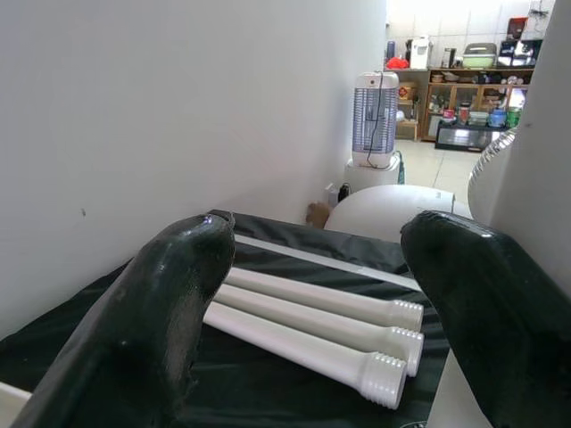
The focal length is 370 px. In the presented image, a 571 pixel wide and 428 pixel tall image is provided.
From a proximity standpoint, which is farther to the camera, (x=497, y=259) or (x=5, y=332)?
(x=5, y=332)

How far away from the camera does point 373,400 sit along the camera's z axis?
38.1cm

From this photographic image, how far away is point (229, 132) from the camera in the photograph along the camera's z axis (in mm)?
850

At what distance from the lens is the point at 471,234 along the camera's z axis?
0.077 metres

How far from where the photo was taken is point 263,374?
0.430 m

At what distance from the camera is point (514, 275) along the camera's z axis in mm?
65

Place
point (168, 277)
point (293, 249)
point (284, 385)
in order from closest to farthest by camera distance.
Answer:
point (168, 277) < point (284, 385) < point (293, 249)

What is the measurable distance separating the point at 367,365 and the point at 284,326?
118 mm

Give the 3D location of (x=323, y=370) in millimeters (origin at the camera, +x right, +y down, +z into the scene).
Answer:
(39, 181, 420)

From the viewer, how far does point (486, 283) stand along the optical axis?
0.068 metres

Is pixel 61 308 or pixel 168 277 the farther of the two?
pixel 61 308

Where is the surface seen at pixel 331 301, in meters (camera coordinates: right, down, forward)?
(0.058, 0.121, 0.504)

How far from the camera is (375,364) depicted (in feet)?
1.353

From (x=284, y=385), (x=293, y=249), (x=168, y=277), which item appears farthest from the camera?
(x=293, y=249)

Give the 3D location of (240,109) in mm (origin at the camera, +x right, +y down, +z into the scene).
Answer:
(-118, -252, 870)

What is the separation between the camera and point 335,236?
0.747m

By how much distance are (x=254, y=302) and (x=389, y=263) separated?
0.274 meters

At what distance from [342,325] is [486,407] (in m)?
0.426

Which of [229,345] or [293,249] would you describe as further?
[293,249]

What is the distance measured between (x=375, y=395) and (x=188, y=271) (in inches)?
14.56

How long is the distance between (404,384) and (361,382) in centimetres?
5.6

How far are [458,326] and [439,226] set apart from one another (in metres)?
0.023

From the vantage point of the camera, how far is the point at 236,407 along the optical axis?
391 millimetres
